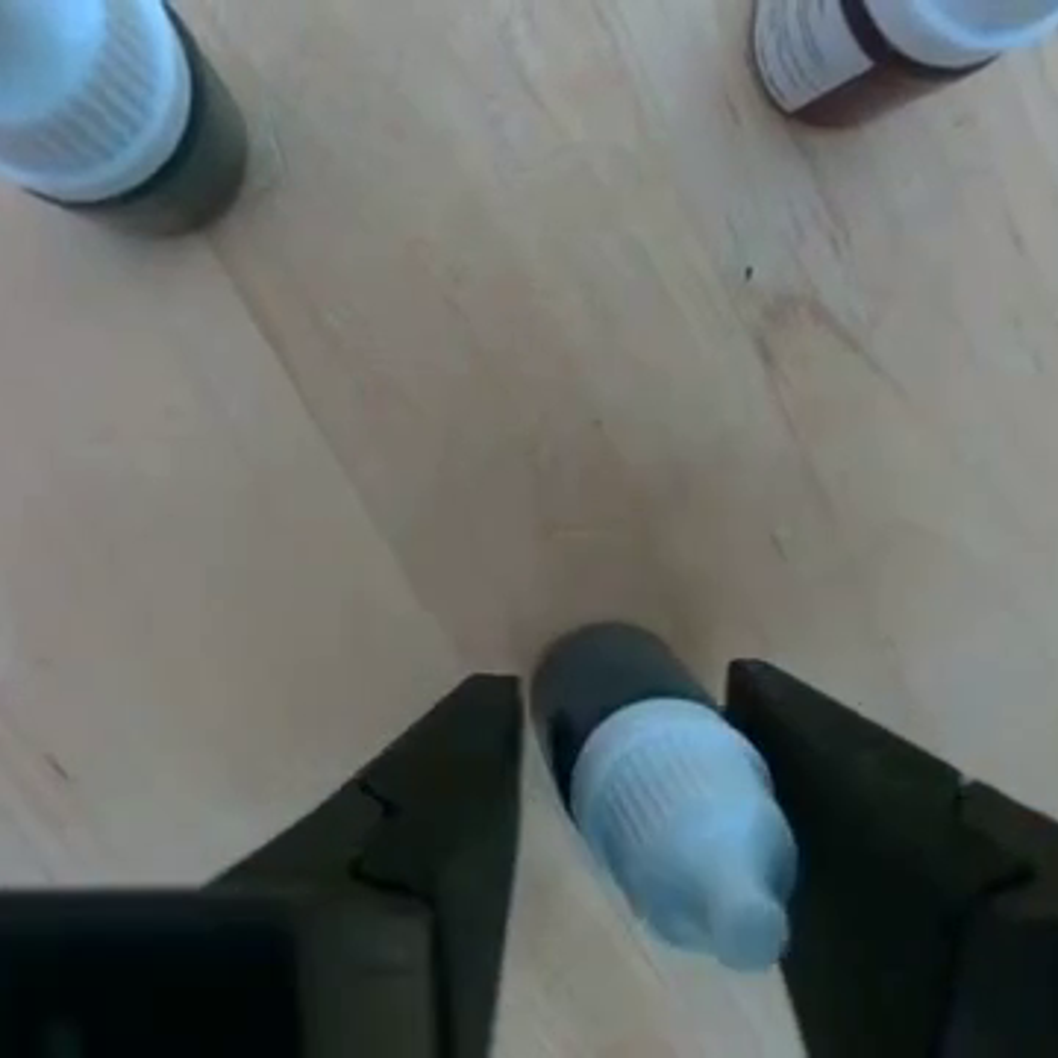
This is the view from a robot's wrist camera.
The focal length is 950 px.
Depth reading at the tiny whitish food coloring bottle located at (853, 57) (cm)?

8.4

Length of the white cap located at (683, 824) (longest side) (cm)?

2.5

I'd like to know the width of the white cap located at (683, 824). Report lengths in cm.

1.5

